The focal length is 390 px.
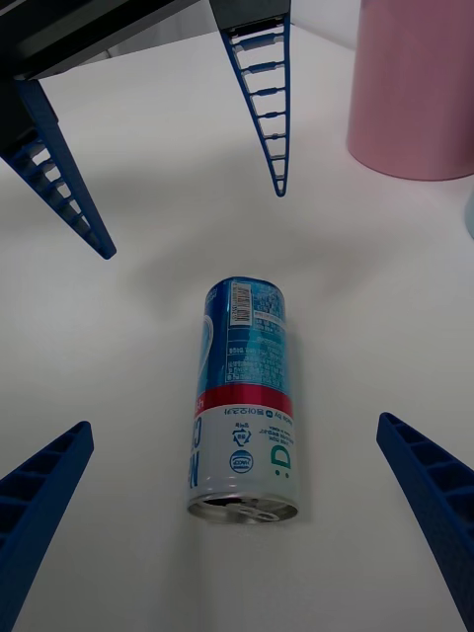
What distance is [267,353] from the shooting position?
208 millimetres

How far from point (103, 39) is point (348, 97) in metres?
0.433

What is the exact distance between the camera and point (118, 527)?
202mm

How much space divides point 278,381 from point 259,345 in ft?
0.073

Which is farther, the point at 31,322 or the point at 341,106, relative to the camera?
the point at 341,106

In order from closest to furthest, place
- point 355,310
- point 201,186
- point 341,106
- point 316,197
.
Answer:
point 355,310 < point 316,197 < point 201,186 < point 341,106

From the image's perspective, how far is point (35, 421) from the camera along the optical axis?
24.6 cm

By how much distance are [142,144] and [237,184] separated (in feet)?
0.517

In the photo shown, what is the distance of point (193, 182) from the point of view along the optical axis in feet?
1.334

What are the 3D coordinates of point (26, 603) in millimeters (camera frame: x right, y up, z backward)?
(-99, -136, -184)

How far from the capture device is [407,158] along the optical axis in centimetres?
36.1

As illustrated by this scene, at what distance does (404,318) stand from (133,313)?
0.197 meters

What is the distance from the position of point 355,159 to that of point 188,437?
0.334 m

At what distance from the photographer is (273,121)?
476mm

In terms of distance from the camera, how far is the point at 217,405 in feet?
0.621

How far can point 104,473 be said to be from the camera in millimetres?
221

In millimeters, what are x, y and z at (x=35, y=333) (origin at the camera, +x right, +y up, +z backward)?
(-150, -11, -294)

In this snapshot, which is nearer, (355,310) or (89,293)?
(355,310)

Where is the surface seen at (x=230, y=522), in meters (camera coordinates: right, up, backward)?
(-0.001, -0.104, -0.198)

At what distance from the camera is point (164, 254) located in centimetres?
33.7

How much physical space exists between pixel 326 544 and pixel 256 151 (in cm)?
38.8

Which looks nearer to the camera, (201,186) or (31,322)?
(31,322)

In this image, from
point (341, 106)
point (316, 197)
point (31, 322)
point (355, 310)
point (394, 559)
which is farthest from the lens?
point (341, 106)
